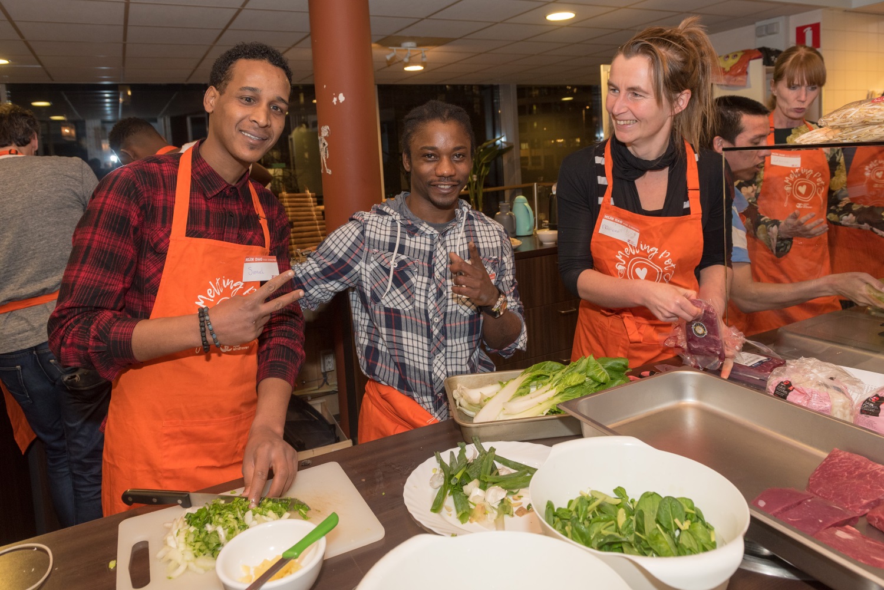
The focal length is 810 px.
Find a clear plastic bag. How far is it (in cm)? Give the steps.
Pixel: (818, 388)
Endpoints: (771, 374), (864, 399)
Size in the image = √((864 − 771)² + (399 − 374)²) = 96 px
Actual size ≈ 17.5 cm
Depth = focal length × actual size ÷ size in the image = 810 × 17.5 ÷ 96 = 147.7 cm
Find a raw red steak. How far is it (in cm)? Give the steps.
Pixel: (817, 516)
Endpoints: (776, 516), (858, 516)
Size in the image = 858 − 776 = 82 px
Actual size ≈ 11.5 cm
Depth = focal length × actual size ÷ size in the image = 810 × 11.5 ÷ 82 = 113.6 cm
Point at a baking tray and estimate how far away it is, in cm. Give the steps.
Pixel: (505, 425)
Endpoints: (445, 392), (579, 432)
Size in the image = √((579 − 445)² + (432 − 392)²) = 140 px
Actual size ≈ 26.4 cm
Depth = focal length × actual size ÷ size in the image = 810 × 26.4 ÷ 140 = 152.7 cm
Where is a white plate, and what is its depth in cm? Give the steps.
Pixel: (447, 515)
Endpoints: (408, 508), (549, 453)
Size in the image = √((549 − 408)² + (508 − 453)²) = 151 px
Actual size ≈ 25.4 cm
Depth = focal length × actual size ÷ size in the image = 810 × 25.4 ÷ 151 = 136.3 cm
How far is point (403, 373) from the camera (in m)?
2.033
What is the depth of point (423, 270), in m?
2.069
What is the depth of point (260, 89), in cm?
179.6
